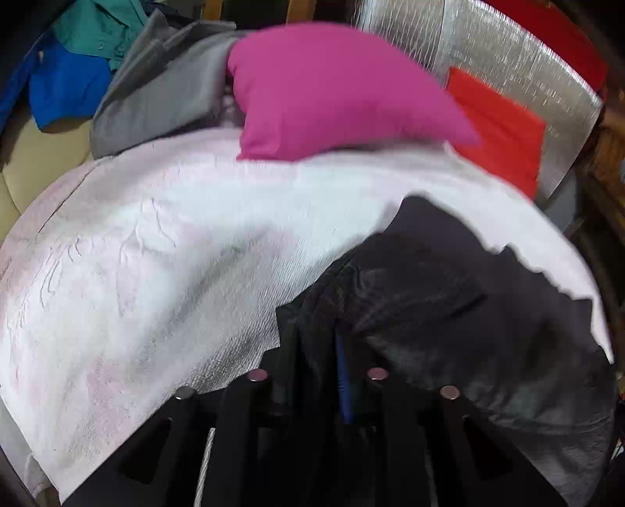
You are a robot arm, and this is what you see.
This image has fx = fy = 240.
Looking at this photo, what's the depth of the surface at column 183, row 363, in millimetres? 124
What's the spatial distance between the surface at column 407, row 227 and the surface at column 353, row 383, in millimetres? 153
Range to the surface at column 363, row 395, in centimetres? 7.1
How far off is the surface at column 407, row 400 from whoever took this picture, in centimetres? 6.2
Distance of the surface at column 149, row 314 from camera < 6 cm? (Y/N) N
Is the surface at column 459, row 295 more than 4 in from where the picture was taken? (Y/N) Y
